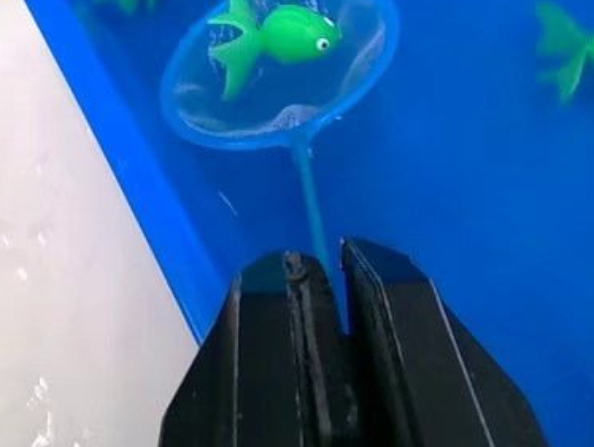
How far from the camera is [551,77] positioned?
175mm

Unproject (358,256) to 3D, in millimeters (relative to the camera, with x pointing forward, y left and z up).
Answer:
(81, -8, -4)

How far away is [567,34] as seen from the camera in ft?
0.58

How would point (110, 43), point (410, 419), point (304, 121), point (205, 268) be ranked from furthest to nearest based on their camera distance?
point (110, 43) → point (304, 121) → point (205, 268) → point (410, 419)

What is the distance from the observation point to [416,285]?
0.07 m

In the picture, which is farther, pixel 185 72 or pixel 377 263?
pixel 185 72

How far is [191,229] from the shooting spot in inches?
4.92

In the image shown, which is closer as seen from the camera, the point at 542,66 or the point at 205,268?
the point at 205,268

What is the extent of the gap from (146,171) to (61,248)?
0.360 ft

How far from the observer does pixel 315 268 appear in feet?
0.27

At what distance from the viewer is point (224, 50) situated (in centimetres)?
17.7

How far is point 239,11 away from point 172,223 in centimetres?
8.3

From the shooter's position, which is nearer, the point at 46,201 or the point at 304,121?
the point at 304,121

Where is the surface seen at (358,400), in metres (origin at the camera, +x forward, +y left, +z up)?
(0.067, -0.006, -0.019)

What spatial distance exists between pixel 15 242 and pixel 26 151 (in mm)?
41

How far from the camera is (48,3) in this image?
0.17 metres

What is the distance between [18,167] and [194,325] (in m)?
0.18

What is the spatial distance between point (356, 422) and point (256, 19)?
14.6 centimetres

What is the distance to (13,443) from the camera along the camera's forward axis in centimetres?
20.0

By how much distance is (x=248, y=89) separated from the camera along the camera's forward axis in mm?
181

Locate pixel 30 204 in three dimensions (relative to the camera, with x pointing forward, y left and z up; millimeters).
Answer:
(243, 105, 8)

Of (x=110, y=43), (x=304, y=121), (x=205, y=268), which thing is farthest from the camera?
(x=110, y=43)

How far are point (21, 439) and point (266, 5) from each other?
0.16 m
